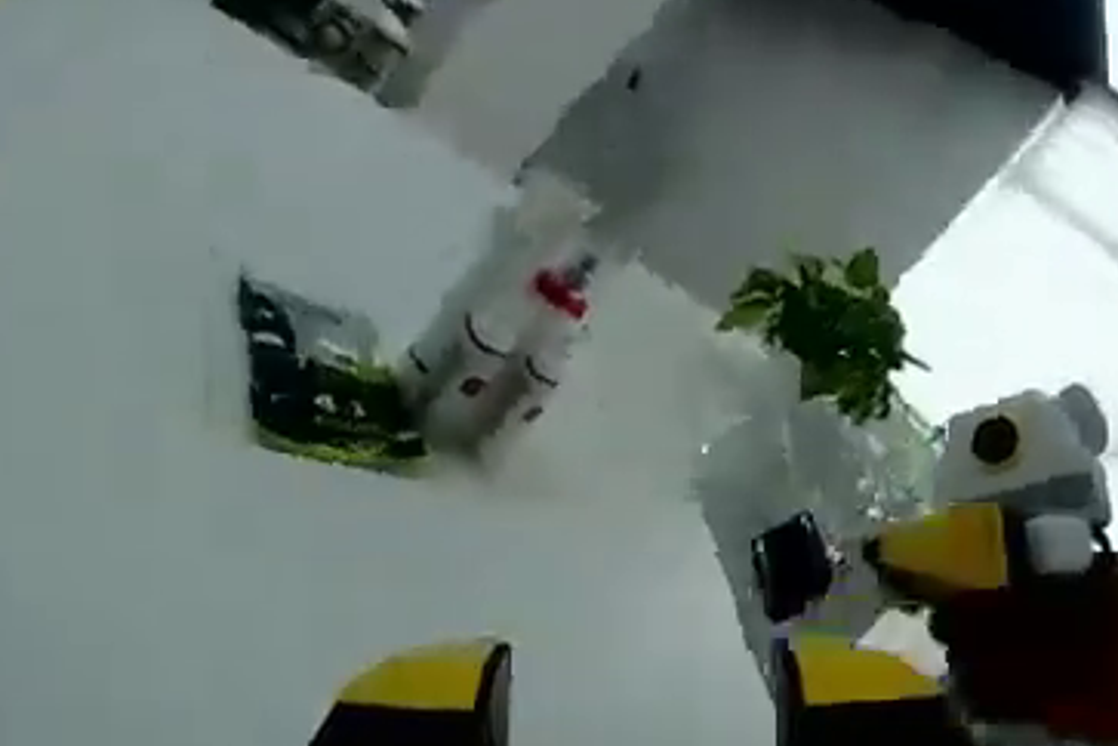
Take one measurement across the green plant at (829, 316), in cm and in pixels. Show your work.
True size ≈ 31.2 cm
Opposite edges: (771, 269), (895, 371)
Size in pixels = sqrt((895 - 771)^2 + (371 - 269)^2) = 161 px
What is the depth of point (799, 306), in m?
1.178
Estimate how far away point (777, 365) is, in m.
1.195
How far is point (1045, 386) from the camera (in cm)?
207.7
